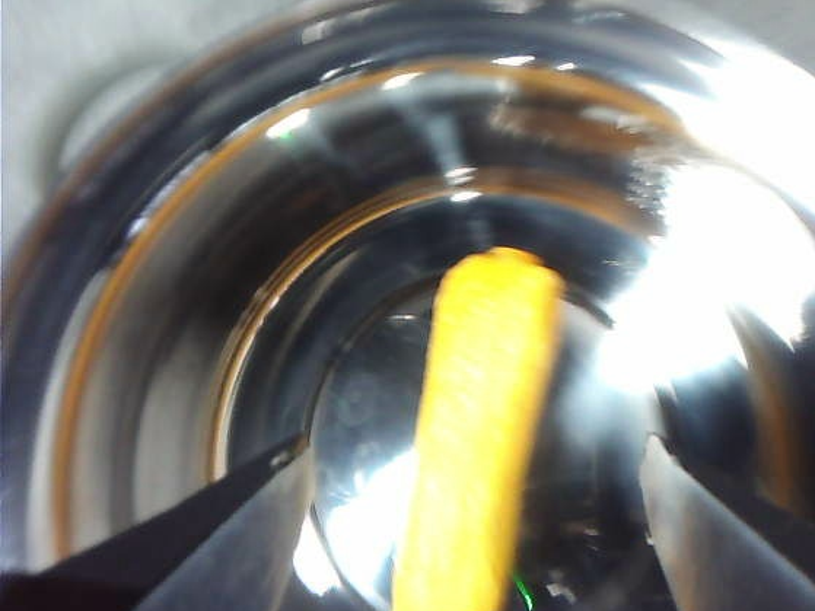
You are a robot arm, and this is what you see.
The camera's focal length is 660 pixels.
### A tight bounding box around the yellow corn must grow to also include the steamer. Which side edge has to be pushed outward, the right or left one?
left

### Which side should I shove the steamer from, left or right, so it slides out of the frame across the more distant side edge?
left

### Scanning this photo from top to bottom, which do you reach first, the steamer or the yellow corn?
the steamer

